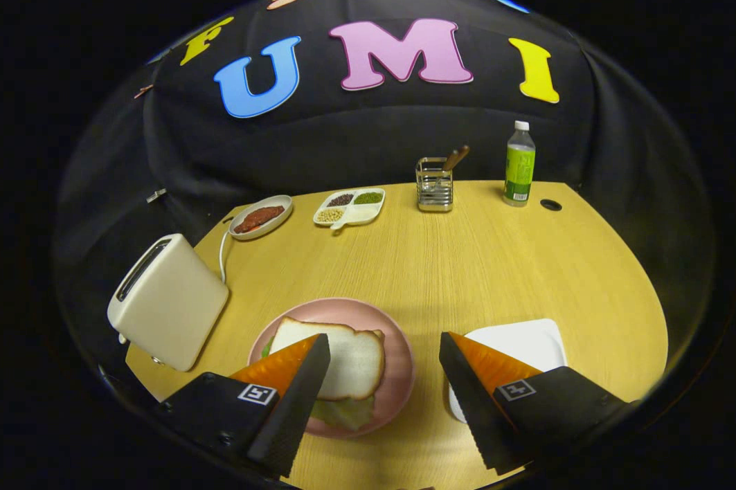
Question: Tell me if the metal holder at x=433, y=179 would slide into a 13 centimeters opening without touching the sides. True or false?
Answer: True.

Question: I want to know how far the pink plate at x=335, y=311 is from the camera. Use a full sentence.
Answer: Along the camera's viewing axis, the pink plate at x=335, y=311 is 28.0 centimeters out.

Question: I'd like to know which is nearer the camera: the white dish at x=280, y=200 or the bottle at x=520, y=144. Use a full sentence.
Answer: In this photo, of the white dish at x=280, y=200 and the bottle at x=520, y=144, the one closer to the camera is the bottle.

